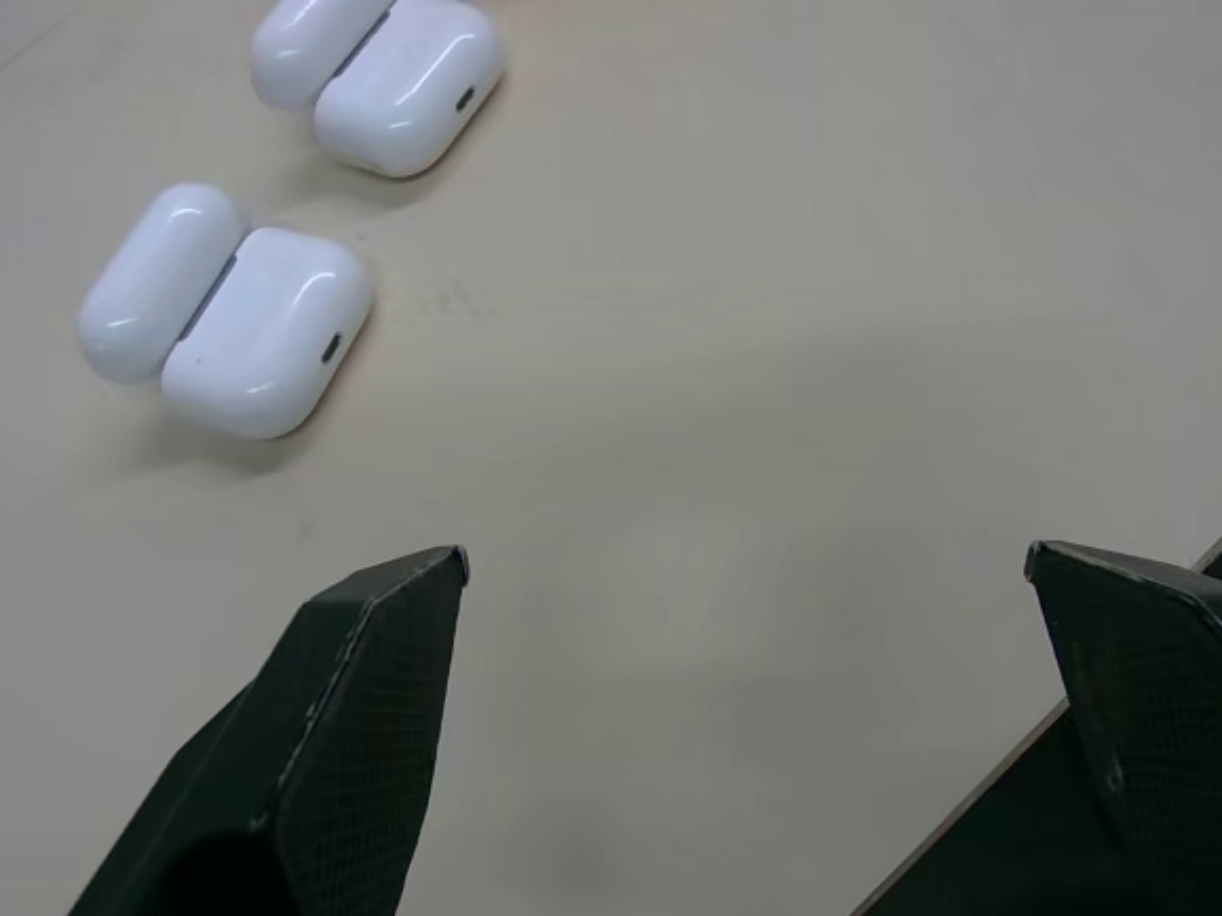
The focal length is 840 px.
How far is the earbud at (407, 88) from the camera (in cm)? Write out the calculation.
True size ≈ 5.6 cm
Edges: (256, 88), (490, 88)
Size in pixels = 490 − 256 = 234 px
Distance = focal length × true size / size in pixels = 840 × 5.6 / 234 = 20.1 cm
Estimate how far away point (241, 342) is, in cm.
17.9
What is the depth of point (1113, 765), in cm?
8.3
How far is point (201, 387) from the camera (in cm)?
17.8
